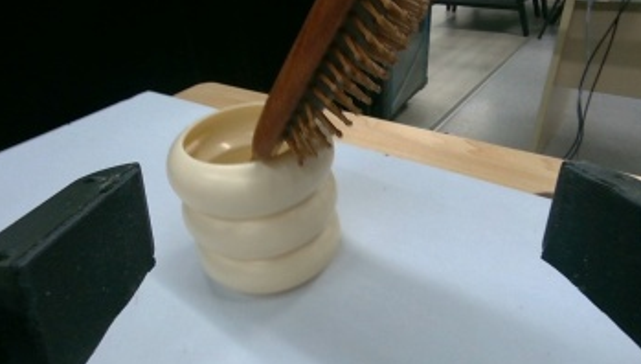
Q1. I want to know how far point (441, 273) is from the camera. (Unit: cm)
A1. 26.8 centimeters

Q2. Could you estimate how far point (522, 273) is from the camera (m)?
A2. 0.262 meters

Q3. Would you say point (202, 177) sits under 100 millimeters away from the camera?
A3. No

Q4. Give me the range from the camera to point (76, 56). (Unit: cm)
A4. 107.6 centimeters

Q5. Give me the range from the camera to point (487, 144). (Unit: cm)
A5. 43.0 centimeters

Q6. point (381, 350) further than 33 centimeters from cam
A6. No

